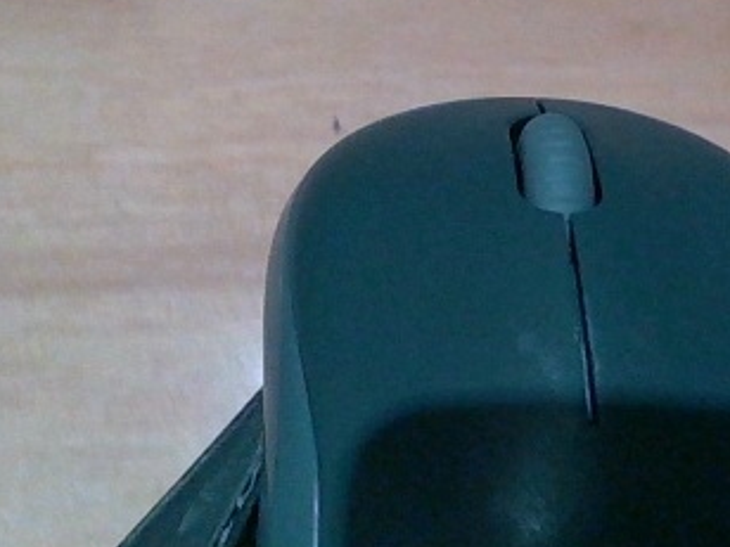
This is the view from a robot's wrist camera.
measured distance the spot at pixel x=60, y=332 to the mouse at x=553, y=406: 8.0 centimetres.
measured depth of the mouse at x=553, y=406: 7.5 centimetres.
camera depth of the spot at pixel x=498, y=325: 7.9 centimetres.
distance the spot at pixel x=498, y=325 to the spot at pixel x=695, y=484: 2.0 centimetres.
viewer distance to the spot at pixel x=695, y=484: 7.3 centimetres.
